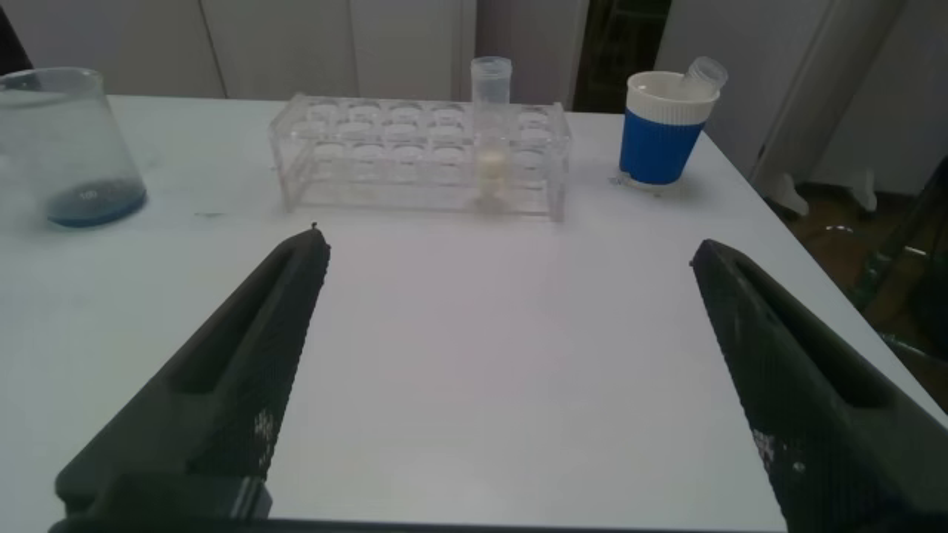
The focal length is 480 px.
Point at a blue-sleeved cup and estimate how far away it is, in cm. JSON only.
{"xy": [670, 101], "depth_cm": 39.3}
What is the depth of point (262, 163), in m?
0.478
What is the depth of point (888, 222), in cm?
166.6
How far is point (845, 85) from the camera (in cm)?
152.6
